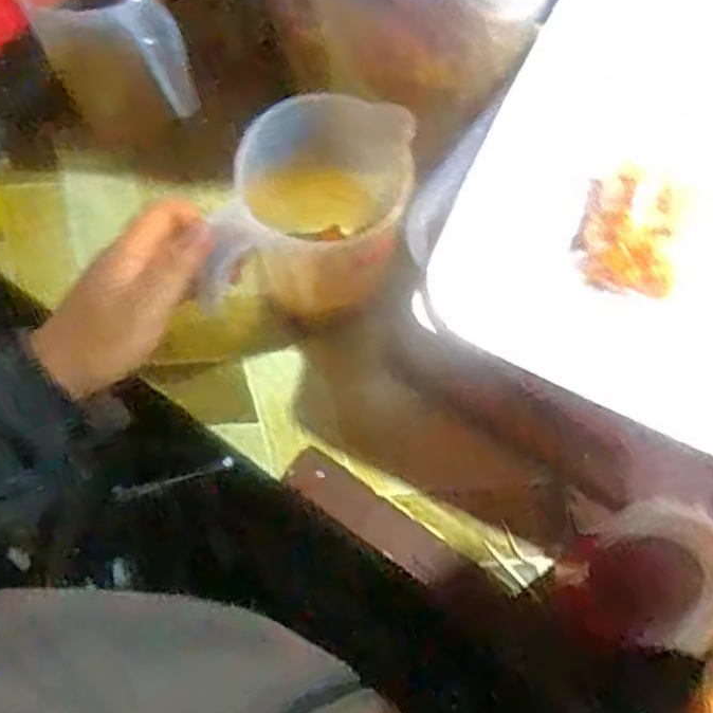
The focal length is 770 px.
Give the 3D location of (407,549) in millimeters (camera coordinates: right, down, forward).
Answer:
(37, 133, 547)

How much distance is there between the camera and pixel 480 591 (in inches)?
20.94

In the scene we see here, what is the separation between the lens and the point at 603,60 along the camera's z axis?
0.616m

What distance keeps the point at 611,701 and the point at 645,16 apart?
1.627 feet

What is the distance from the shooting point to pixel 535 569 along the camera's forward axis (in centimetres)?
54.0

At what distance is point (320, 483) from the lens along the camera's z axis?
1.831 feet

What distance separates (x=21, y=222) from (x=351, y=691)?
46.7 centimetres

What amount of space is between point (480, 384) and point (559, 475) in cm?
8.5

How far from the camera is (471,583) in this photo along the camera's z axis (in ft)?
1.761

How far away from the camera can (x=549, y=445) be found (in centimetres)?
55.7

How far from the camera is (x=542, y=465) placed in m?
0.561

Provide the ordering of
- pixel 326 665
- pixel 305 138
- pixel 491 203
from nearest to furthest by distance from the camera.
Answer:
pixel 326 665, pixel 305 138, pixel 491 203

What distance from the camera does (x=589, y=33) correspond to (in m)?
0.605

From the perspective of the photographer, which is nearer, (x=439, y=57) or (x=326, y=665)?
(x=326, y=665)

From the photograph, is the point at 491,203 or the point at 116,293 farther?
the point at 491,203

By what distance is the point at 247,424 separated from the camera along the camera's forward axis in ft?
1.925

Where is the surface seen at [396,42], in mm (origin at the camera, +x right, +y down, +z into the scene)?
(28, -221, 530)

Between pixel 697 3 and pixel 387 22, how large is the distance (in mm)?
256

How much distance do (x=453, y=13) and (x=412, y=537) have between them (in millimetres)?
365

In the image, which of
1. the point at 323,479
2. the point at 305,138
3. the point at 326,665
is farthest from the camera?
the point at 323,479

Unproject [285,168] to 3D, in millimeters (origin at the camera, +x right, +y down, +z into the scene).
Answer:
(-48, -130, 525)

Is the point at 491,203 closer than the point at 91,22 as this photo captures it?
No

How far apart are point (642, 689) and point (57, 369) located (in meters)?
0.382
